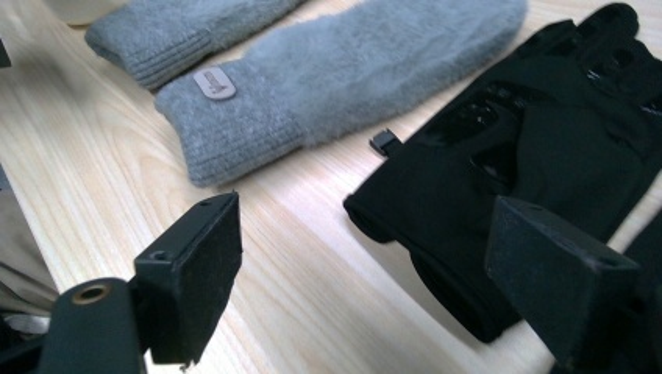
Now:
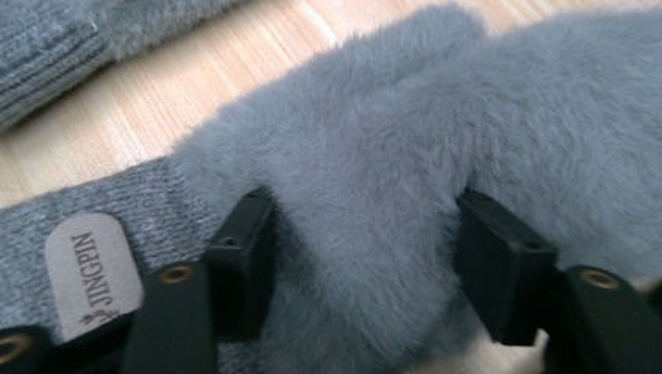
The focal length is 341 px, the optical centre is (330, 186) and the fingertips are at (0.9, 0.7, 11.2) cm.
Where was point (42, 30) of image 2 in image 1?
[187, 32]
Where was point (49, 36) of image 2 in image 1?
[189, 34]
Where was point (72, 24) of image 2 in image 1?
[199, 30]
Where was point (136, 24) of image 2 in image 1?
[225, 29]
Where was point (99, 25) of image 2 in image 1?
[210, 29]
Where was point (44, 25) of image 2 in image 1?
[188, 30]
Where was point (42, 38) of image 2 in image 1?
[186, 35]
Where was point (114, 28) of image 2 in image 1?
[216, 31]
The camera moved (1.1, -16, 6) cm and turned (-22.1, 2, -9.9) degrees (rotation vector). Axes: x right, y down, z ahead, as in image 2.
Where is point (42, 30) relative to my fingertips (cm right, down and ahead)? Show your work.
Match in image 1: (187, 32)
Lens distortion: small
Without the rotation = (187, 32) rotated by (22.1, -2, 9.9) degrees = (173, -214)
Shift in y = -214 - 30 = -244 px
Pixels from centre = -214 - 186 = -400 px
Depth = (focal length * move down - pixels from centre * move ahead) / shift = (341 * (-16) - (-400) * 6) / (-244) = (-5456 - (-2400)) / (-244) = -3056 / (-244) = 12.5 cm
Right of the camera = (x - centre x) * depth / focal length = (42 - 330) * 12.5 / 341 = -10.6 cm
Down from the camera = (y - centre y) * depth / focal length = (30 - 186) * 12.5 / 341 = -5.7 cm
Offset = (right, down, depth) - fingertips = (-10.6, -5.7, 12.5) - (0.9, 0.7, 11.2) = (-11.5, -6.4, 1.3) cm
If I closed now, would that point be between the fingertips? no
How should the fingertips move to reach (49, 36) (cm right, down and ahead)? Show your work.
Match in image 1: (189, 34)
Lens distortion: small
Without the rotation = (189, 34) rotated by (22.1, -2, 9.9) degrees = (176, -210)
Shift in y = -210 - 36 = -246 px
Pixels from centre = -210 - 186 = -396 px
Depth = (focal length * move down - pixels from centre * move ahead) / shift = (341 * (-16) - (-396) * 6) / (-246) = (-5456 - (-2376)) / (-246) = -3080 / (-246) = 12.5 cm
Right of the camera = (x - centre x) * depth / focal length = (49 - 330) * 12.5 / 341 = -10.3 cm
Down from the camera = (y - centre y) * depth / focal length = (36 - 186) * 12.5 / 341 = -5.5 cm
Offset = (right, down, depth) - fingertips = (-10.3, -5.5, 12.5) - (0.9, 0.7, 11.2) = (-11.2, -6.2, 1.3) cm
If I closed now, would that point be between the fingertips? no
